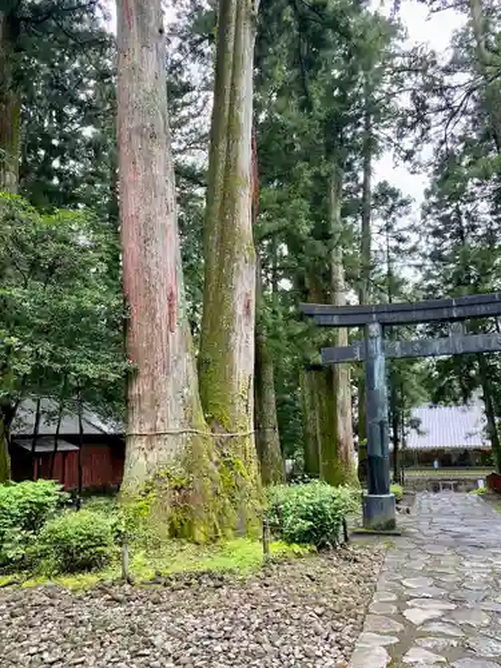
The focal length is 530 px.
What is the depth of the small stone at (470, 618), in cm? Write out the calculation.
Opposite edges: (450, 614), (489, 622)
True size ~ 28.5 cm
Size in pixels = sqrt((489 - 450)**2 + (622 - 614)**2) = 40 px
Distance from the camera = focal length * true size / size in pixels = 530 * 28.5 / 40 = 377.6 cm
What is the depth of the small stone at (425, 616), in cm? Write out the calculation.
Opposite edges: (403, 611), (441, 615)
True size ~ 28.1 cm
Size in pixels = sqrt((441 - 403)**2 + (615 - 611)**2) = 38 px
Distance from the camera = focal length * true size / size in pixels = 530 * 28.1 / 38 = 391.9 cm
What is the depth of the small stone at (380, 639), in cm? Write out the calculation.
Opposite edges: (358, 635), (398, 641)
True size ~ 25.0 cm
Size in pixels = sqrt((398 - 358)**2 + (641 - 635)**2) = 40 px
Distance from the camera = focal length * true size / size in pixels = 530 * 25.0 / 40 = 331.2 cm
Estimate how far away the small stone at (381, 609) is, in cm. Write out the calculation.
Opposite edges: (369, 607), (397, 610)
True size ~ 21.1 cm
Size in pixels = sqrt((397 - 369)**2 + (610 - 607)**2) = 28 px
Distance from the camera = focal length * true size / size in pixels = 530 * 21.1 / 28 = 399.4 cm
